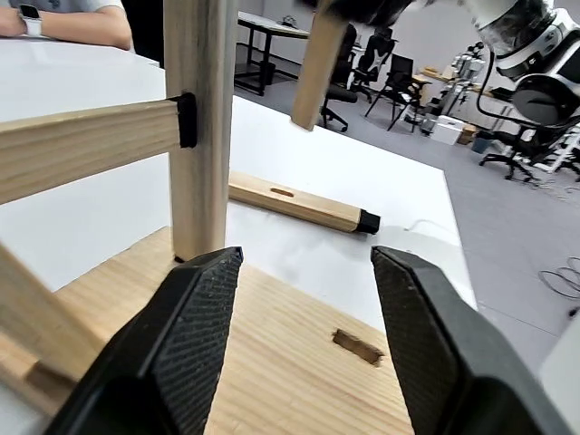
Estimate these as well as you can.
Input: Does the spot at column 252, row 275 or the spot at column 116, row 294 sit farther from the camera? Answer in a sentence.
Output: Of the spot at column 252, row 275 and the spot at column 116, row 294, the one farther from the camera is the spot at column 252, row 275.
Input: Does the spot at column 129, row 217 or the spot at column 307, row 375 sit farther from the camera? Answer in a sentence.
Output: Of the spot at column 129, row 217 and the spot at column 307, row 375, the one farther from the camera is the spot at column 129, row 217.
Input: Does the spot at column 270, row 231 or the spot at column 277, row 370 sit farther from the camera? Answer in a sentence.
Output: Of the spot at column 270, row 231 and the spot at column 277, row 370, the one farther from the camera is the spot at column 270, row 231.
